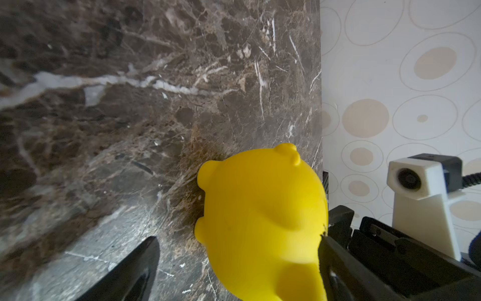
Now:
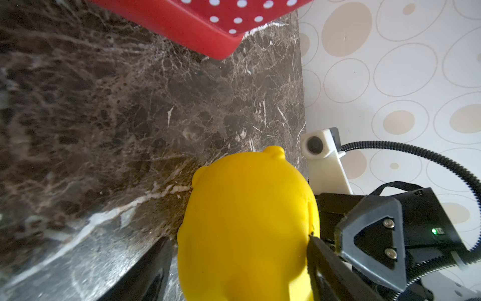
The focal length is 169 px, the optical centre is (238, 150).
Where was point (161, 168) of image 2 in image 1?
[138, 49]
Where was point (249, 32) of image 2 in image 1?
out of view
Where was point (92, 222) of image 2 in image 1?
[40, 82]
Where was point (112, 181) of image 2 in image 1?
[66, 37]
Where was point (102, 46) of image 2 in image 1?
out of view
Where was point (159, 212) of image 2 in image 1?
[139, 106]
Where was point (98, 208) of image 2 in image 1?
[48, 66]
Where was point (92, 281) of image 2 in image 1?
[51, 159]
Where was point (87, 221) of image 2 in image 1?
[32, 78]
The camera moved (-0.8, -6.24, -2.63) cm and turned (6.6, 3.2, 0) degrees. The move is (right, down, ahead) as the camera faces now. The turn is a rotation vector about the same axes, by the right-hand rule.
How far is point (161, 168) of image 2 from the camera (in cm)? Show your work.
In image 1: (138, 49)
Lens distortion: small, but non-square pixels can throw off triangulation
Estimated depth ≈ 13.8 cm
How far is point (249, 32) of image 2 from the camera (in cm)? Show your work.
In image 1: out of view, so can't triangulate
Estimated depth ≈ 23.9 cm
